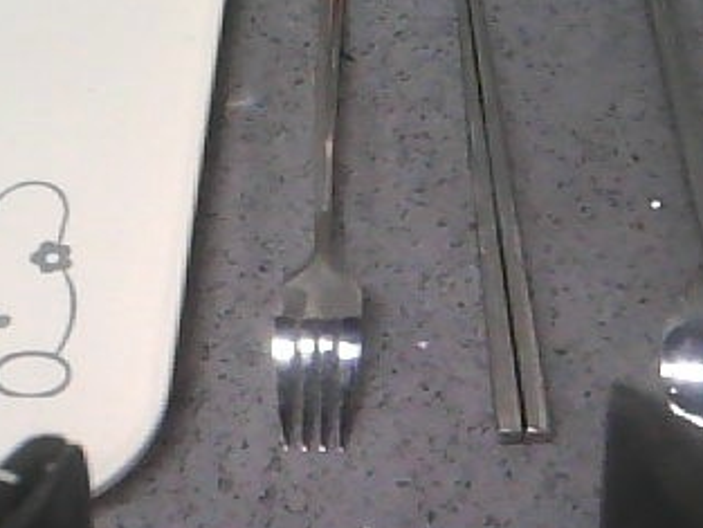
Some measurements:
Operator: The spot at pixel (x=555, y=12) is how far from the spot at pixel (x=605, y=113)?
A: 0.047 metres B: 0.010 metres C: 0.022 metres D: 0.005 metres
Robot: A
Operator: What is the distance between the camera and the spot at pixel (x=605, y=113)?
A: 0.354 metres B: 0.115 metres C: 0.202 metres
Robot: A
Operator: how far the spot at pixel (x=194, y=149) from the spot at pixel (x=232, y=194)
Robot: 0.018 metres
Operator: Tell me the distance from the viewpoint to the spot at pixel (x=555, y=12).
A: 0.380 metres B: 0.699 metres
Robot: A
